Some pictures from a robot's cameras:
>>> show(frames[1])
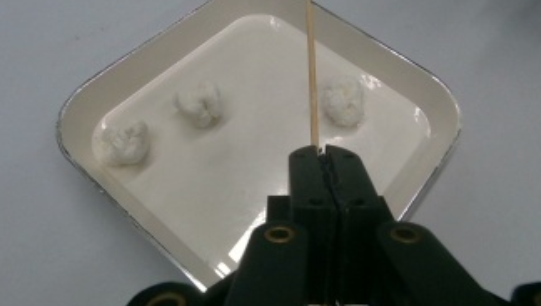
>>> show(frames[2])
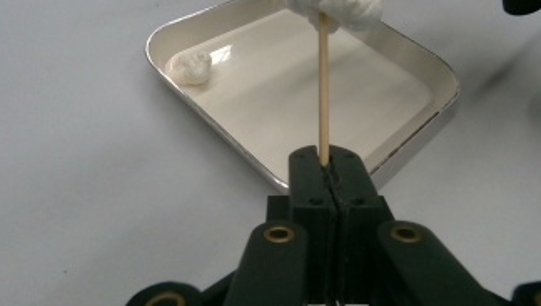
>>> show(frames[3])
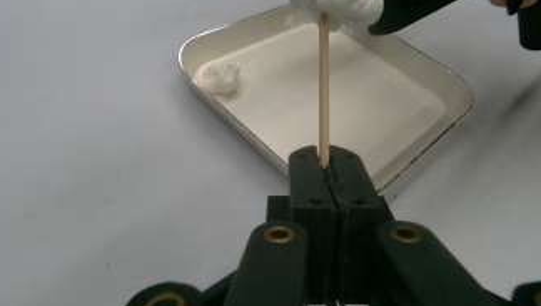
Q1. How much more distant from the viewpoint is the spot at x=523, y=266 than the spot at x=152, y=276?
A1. Approximately 0.9 inches.

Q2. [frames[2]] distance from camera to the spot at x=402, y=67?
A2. Approximately 9.8 inches.

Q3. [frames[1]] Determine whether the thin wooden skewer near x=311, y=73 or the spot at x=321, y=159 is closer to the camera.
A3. The spot at x=321, y=159.

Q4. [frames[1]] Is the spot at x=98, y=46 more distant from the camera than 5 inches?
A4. Yep.

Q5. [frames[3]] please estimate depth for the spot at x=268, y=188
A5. Approximately 7.3 inches.

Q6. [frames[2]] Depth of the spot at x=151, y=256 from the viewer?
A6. Approximately 6.0 inches.

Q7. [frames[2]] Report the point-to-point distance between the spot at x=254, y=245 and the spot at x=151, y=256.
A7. Approximately 3.9 inches.

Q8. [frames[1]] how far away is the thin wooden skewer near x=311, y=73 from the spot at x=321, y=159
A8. Approximately 4.2 inches.

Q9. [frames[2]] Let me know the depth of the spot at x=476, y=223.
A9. Approximately 7.0 inches.

